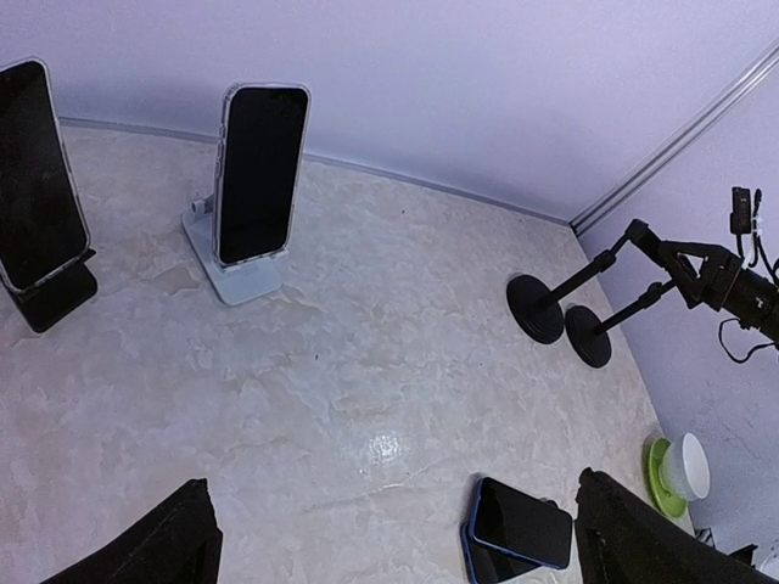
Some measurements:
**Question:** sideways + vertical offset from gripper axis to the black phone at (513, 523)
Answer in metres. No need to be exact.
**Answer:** right by 0.12 metres / down by 0.29 metres

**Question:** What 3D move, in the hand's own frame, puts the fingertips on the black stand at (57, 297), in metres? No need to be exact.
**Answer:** left by 0.27 metres / down by 0.04 metres / forward by 0.18 metres

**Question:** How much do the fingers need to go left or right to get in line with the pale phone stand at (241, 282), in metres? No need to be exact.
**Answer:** left by 0.14 metres

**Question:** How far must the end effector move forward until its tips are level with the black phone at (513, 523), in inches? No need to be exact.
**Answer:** 7 inches

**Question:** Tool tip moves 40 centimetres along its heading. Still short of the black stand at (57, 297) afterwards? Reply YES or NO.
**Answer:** NO

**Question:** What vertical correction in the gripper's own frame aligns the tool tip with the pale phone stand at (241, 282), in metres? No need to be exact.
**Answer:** down by 0.07 metres

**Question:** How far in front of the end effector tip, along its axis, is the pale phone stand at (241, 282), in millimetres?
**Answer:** 282 millimetres

